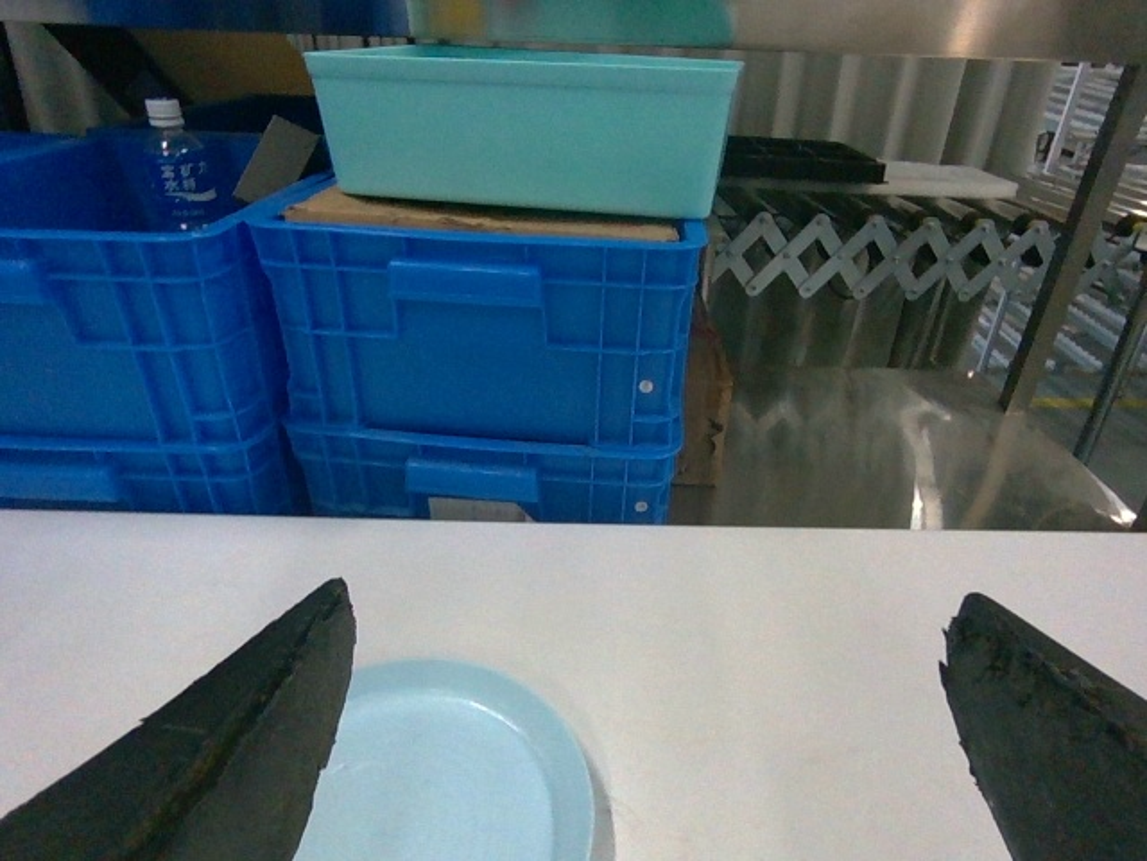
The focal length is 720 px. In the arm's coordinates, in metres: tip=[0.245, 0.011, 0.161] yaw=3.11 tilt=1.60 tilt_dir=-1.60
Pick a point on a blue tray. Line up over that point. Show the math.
Blue tray: at (450, 774)
Spot straight below the gripper: below the image
Gap right in the image: about -0.073 m
Gap up in the image: about 0.155 m
Image right, in the arm's axes = (cos(yaw), sin(yaw)) = (cos(3.11), sin(3.11)) = (-1.000, 0.032)
Image up, in the arm's axes = (-sin(yaw), cos(yaw)) = (-0.032, -1.000)
Move = gap right * image right + gap up * image up = -0.073 * (-1.000, 0.032) + 0.155 * (-0.032, -1.000) = (0.068, -0.157) m
Goal = tip + move = (0.245, 0.011) + (0.068, -0.157) = (0.313, -0.146) m
Distance to move = sqrt(0.068^2 + (-0.157)^2) = 0.171 m
Lined up to begin with (within 0.02 m)? 0.171 >= 0.02, so no
